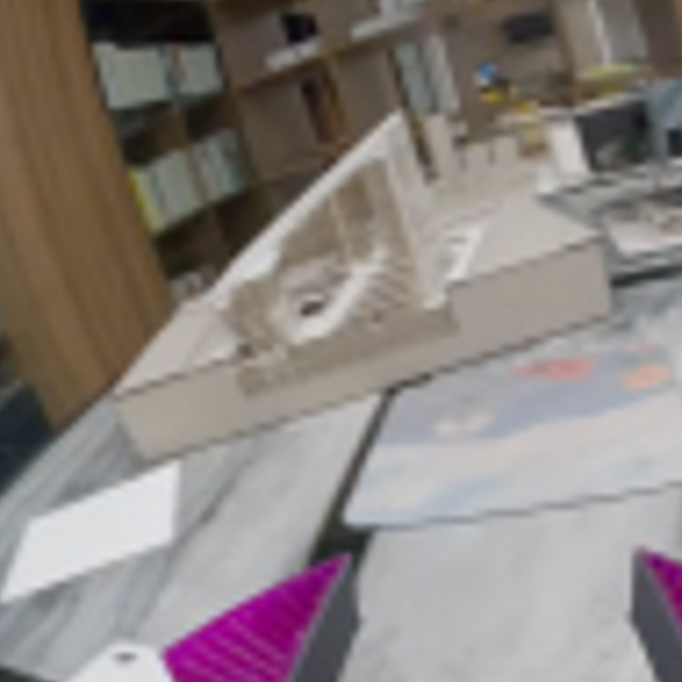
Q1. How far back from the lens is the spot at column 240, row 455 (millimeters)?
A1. 619 mm

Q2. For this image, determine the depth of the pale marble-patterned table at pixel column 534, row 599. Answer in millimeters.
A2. 319 mm

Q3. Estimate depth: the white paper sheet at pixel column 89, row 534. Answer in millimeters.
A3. 562 mm

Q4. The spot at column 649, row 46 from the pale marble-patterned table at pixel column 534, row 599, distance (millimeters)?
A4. 3240 mm

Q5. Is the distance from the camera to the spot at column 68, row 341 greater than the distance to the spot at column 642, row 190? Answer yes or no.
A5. yes

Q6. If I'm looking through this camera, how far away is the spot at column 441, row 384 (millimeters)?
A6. 608 mm

